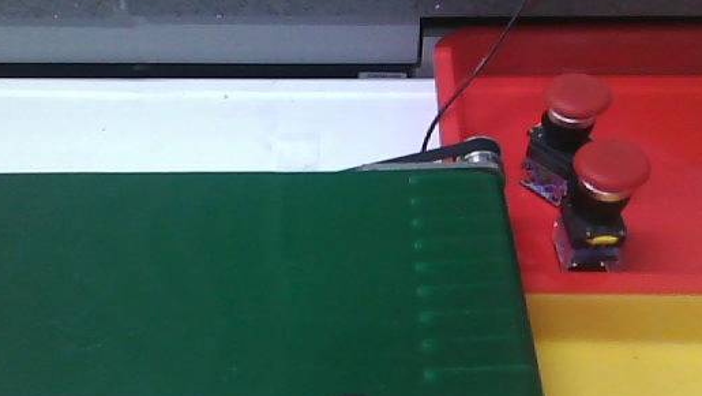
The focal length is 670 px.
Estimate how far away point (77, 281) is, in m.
0.33
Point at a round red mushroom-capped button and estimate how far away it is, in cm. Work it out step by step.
Pixel: (575, 96)
Edge pixels: (545, 96), (611, 96)
Size in the image = 611 - 545 = 66 px
Actual size ≈ 3.7 cm
Depth = focal length × actual size / size in the image = 670 × 3.7 / 66 = 37.6 cm
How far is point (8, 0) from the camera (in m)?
0.50
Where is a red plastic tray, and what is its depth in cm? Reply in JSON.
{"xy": [691, 85], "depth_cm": 51.6}
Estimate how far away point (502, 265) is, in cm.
32.7
